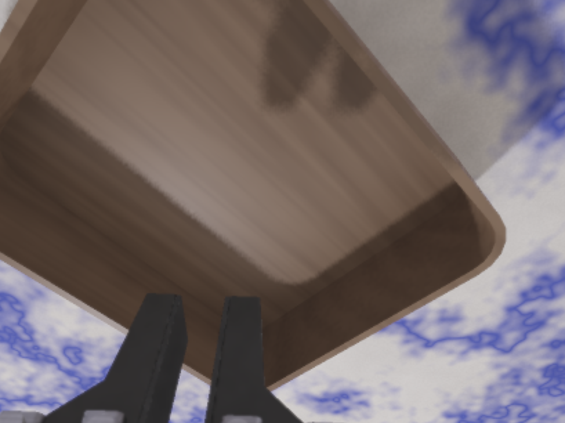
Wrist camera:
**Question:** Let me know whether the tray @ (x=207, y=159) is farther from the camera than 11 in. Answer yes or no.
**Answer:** no

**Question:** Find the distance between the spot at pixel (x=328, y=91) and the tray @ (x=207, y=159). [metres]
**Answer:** 0.041 m

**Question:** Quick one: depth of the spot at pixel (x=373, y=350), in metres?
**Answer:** 0.180 m

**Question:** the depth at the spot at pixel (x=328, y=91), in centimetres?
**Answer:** 11.8 cm

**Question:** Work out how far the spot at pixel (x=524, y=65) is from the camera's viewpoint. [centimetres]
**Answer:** 11.6 cm

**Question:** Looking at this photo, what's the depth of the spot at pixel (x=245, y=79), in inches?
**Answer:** 4.6 in

